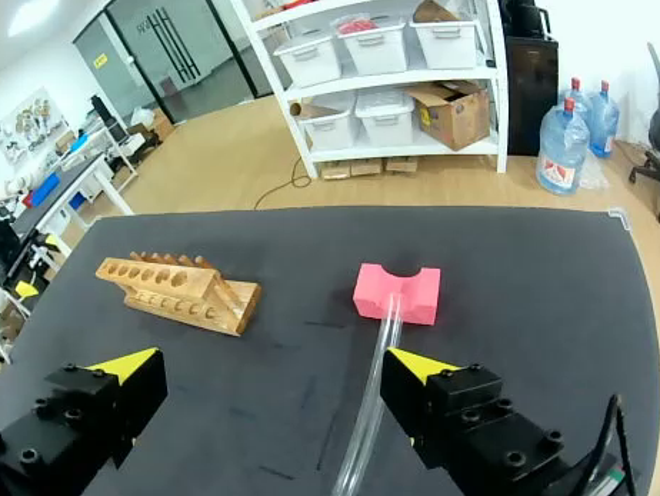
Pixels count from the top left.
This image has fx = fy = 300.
Straight-line distance, the rack @ (177,290) to the pink block @ (397,293): 0.22 metres.
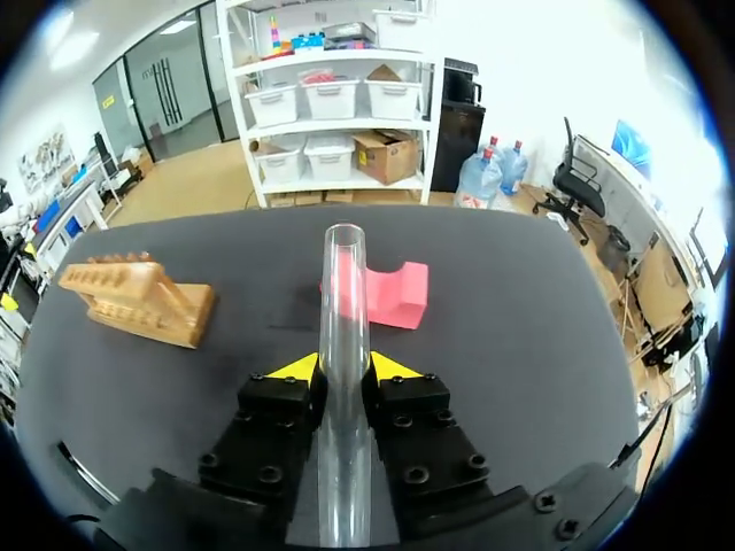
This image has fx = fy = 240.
Straight-line distance, the test tube @ (342,287) to the point at (280,199): 1.67 metres.
